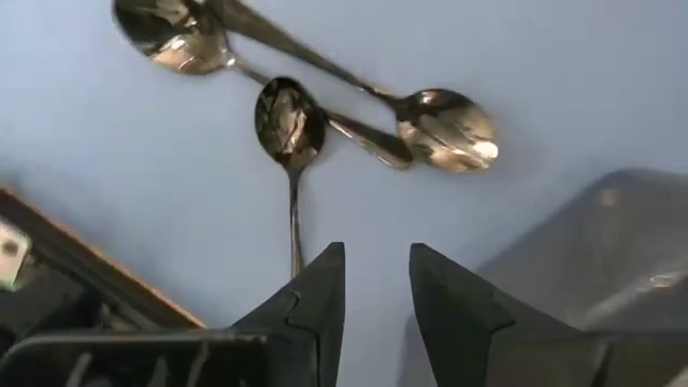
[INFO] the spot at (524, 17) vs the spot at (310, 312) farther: The spot at (524, 17)
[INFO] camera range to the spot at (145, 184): 229 mm
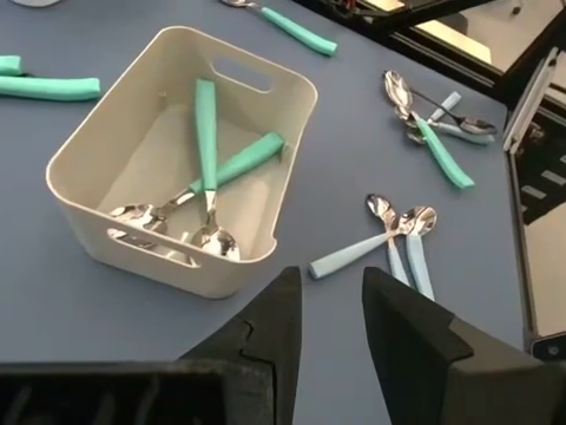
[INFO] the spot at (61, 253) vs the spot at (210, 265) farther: The spot at (61, 253)
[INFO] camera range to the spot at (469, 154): 490 mm
